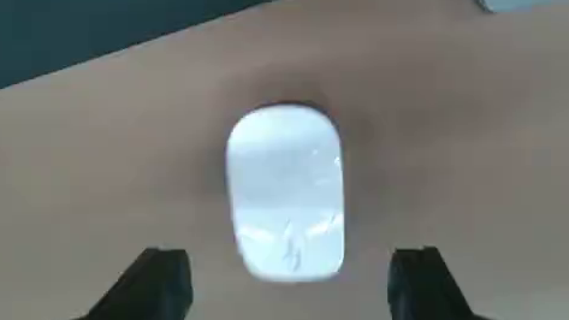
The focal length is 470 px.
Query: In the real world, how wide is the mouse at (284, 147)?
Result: ~59mm.
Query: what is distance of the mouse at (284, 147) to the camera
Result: ~229mm.
